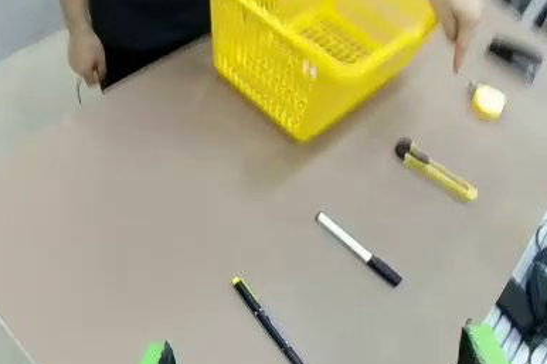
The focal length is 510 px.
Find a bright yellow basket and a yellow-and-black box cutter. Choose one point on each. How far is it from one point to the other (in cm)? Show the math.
Bright yellow basket: at (313, 19), depth ≈ 87.4 cm
Yellow-and-black box cutter: at (435, 169), depth ≈ 74.5 cm
Difference in the image plane ≈ 32.0 cm
Depth difference = 87.4 - 74.5 = 12.9 cm
Total distance = √(difference in the image plane² + depth difference²) = √(32.0² + 12.9²) = 34.5 cm
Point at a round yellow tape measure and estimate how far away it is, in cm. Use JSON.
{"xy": [488, 99], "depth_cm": 84.9}
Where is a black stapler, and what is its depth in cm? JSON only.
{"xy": [517, 55], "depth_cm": 94.5}
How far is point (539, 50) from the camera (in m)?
1.038
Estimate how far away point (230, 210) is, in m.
0.638
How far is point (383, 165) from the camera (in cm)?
73.7
